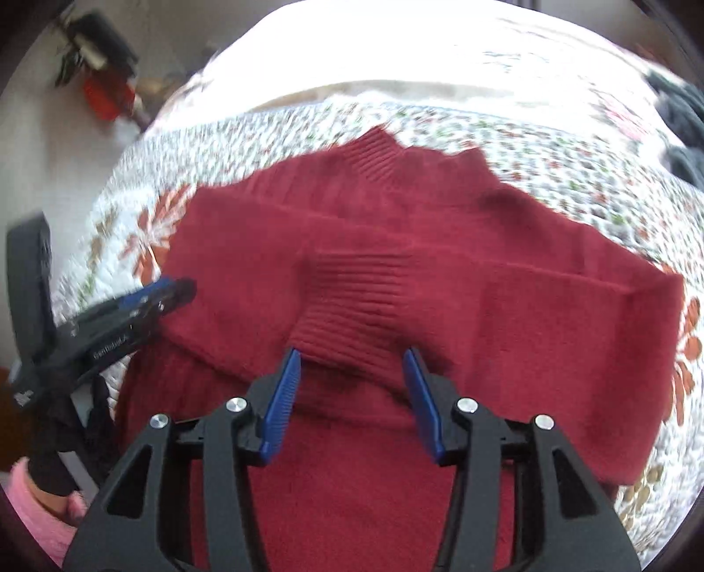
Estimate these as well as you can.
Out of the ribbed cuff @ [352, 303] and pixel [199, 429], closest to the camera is pixel [199, 429].
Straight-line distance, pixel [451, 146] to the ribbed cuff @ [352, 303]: 20 cm.
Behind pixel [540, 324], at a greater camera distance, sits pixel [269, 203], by 8 cm.
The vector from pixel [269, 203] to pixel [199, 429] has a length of 22 cm.
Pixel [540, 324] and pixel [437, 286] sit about 8 cm from each other.
